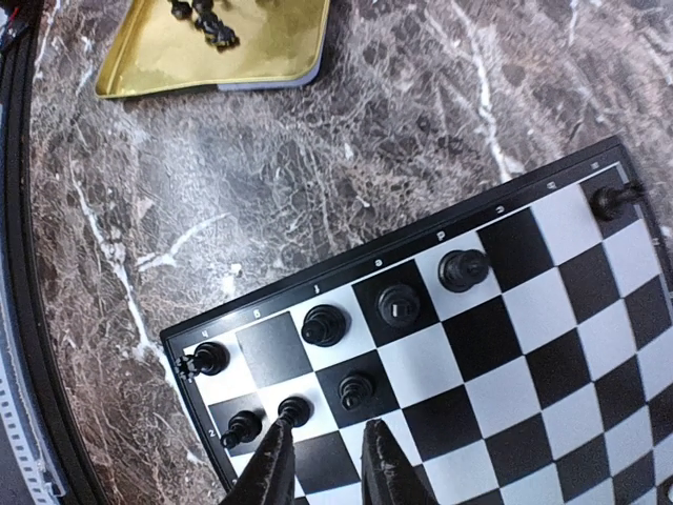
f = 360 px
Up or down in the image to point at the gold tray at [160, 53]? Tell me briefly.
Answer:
Up from the camera's view.
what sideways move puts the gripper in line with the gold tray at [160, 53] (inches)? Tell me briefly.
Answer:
Should be 4.9 inches to the left.
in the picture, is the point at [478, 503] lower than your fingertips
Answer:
Yes.
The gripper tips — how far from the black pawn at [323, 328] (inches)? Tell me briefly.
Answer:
I estimate 2.3 inches.
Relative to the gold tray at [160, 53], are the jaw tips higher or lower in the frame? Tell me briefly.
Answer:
The jaw tips are lower in the frame.
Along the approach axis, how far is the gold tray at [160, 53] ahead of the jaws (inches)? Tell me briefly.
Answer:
7.9 inches or so.
